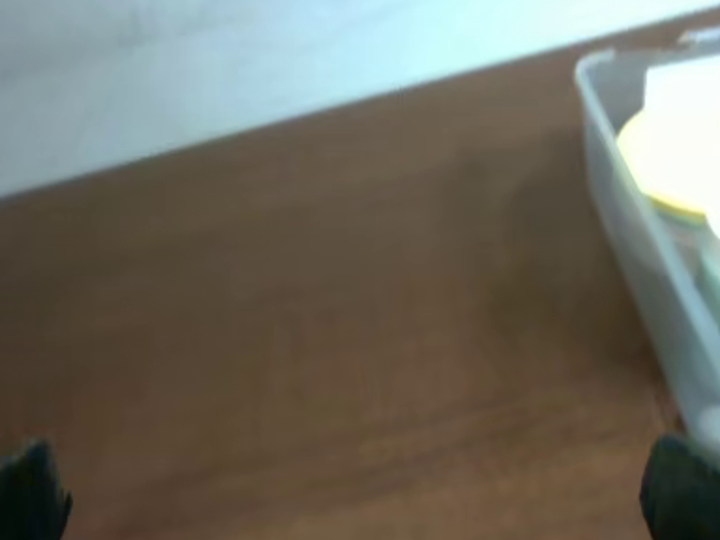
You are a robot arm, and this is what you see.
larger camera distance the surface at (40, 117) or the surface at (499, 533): The surface at (40, 117).
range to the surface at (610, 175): 37.1 cm.
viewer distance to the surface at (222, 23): 57.1 cm.
